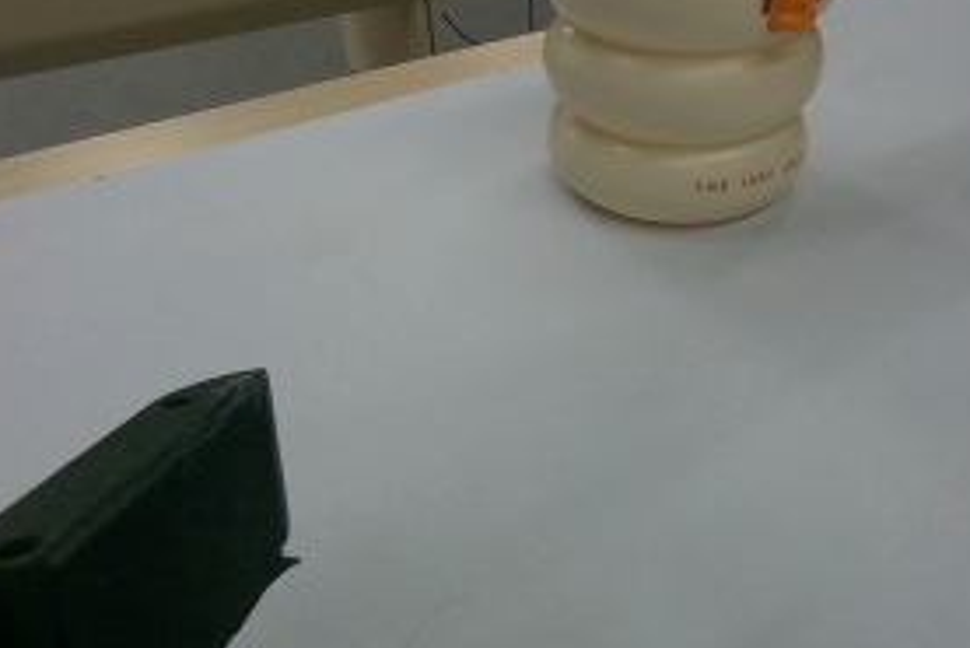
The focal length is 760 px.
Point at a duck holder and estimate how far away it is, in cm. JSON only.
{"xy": [684, 50], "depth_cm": 24.4}
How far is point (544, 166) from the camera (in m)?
0.330
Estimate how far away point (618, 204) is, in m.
0.284
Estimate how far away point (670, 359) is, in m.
0.235
